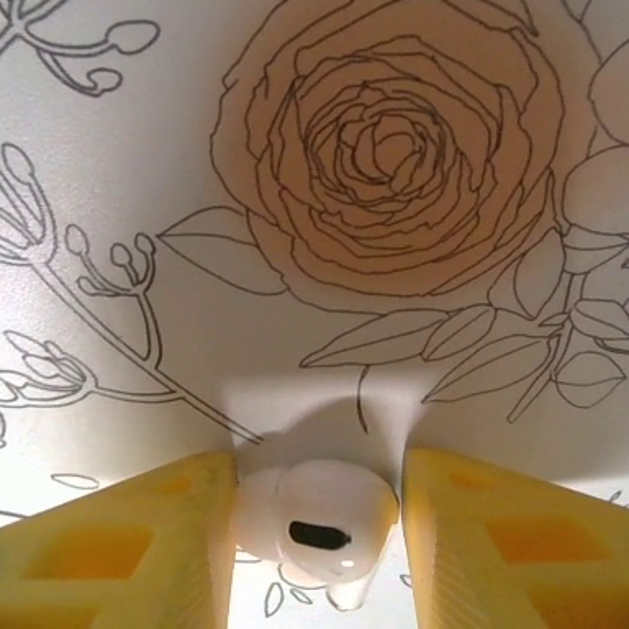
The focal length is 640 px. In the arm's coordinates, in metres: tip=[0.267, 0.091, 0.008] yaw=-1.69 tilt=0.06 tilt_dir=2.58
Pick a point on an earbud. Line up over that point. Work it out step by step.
Earbud: at (320, 518)
Going straight down, the gripper lands at: (320, 479)
Offset right in the picture ~ 0.000 m
Offset up in the picture ~ 0.001 m
Picture right, in the arm's axes = (cos(yaw), sin(yaw)) = (cos(-1.69), sin(-1.69)) = (-0.119, -0.993)
Picture up, in the arm's axes = (-sin(yaw), cos(yaw)) = (0.993, -0.119)
Move = offset right * picture right + offset up * picture up = 0.000 * (-0.119, -0.993) + 0.001 * (0.993, -0.119) = (0.001, 0.000) m
Target = tip + move = (0.267, 0.091) + (0.001, 0.000) = (0.268, 0.091) m
Length of the move = sqrt(0.001**2 + 0.000**2) = 0.001 m
Lined up before the move (within 0.02 m)? 0.001 < 0.02, so yes
